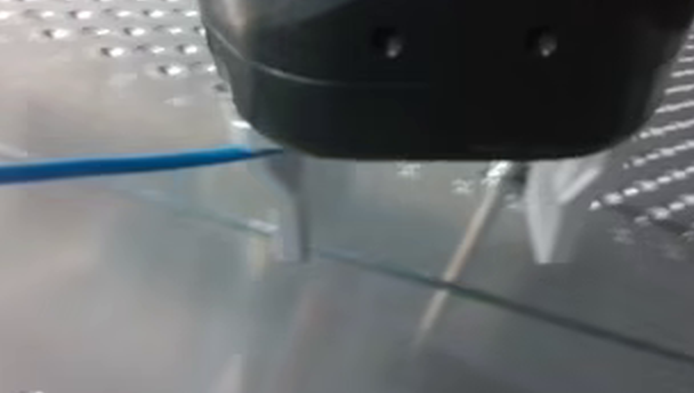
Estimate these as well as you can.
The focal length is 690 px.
Prompt: Estimate the distance between the camera and point <26, 110>. Reply in plain English.
Response: 20.3 centimeters, roughly.

Prompt: So how far away from us is point <681, 99> in this picture? Reply in plain English.
Response: Roughly 38.4 centimeters.

Prompt: depth of the slim post at <462, 250>
Reply in plain English.
Response: Around 20.8 centimeters.

Prompt: Point <21, 99> — depth? Reply in plain English.
Response: Its depth is about 20.7 centimeters.

Prompt: Determine whether point <398, 243> is positioned farther from the camera than point <65, 37>.
Response: no

Prompt: How far does point <140, 33> lie from the point of view of this shot? Reply in plain English.
Response: The depth is 26.3 centimeters.

